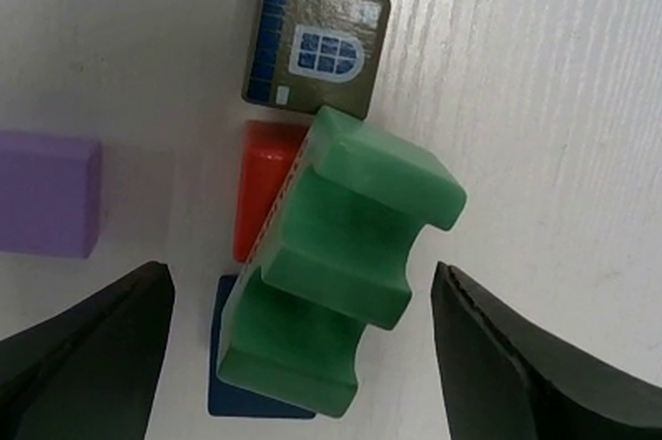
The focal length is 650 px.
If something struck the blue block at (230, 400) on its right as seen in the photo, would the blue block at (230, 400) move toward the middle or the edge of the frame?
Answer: the edge
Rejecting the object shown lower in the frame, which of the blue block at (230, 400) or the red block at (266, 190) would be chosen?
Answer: the red block
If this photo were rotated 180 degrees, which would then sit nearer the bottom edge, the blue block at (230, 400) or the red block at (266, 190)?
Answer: the red block
